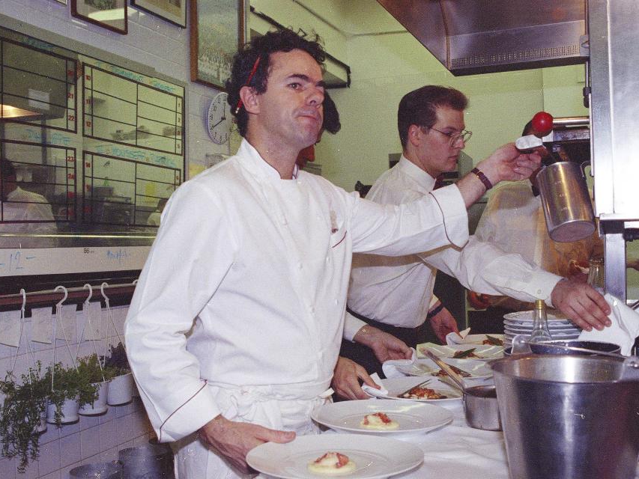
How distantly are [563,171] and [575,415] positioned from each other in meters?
0.73

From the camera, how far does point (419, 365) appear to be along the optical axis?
7.16 ft

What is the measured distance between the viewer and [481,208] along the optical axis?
616 cm

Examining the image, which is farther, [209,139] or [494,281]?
[209,139]

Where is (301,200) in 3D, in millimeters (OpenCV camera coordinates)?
(-53, -115, 1937)

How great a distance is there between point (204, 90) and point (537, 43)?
2.38 metres

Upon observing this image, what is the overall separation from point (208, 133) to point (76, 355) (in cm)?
167

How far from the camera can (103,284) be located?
10.5 ft

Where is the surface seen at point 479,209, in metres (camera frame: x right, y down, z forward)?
(1.47, -0.28, 6.14)

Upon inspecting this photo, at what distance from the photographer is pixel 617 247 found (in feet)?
5.08

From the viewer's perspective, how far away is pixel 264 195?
1.85 m

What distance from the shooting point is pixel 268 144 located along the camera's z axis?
1.96m

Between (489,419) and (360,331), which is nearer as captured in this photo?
(489,419)

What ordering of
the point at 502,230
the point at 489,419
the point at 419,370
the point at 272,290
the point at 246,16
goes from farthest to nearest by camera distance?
1. the point at 246,16
2. the point at 502,230
3. the point at 419,370
4. the point at 272,290
5. the point at 489,419

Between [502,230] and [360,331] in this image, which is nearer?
[360,331]

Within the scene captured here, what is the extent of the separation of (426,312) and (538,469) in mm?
2215

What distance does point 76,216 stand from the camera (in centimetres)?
307

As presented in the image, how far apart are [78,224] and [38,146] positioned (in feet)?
1.38

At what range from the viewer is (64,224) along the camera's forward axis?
3000 mm

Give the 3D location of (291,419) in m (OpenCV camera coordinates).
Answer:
(-0.07, 0.46, 1.69)

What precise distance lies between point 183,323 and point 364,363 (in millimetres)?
1369

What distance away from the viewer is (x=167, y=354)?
59.6 inches

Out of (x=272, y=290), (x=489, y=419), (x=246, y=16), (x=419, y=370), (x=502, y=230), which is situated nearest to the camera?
(x=489, y=419)
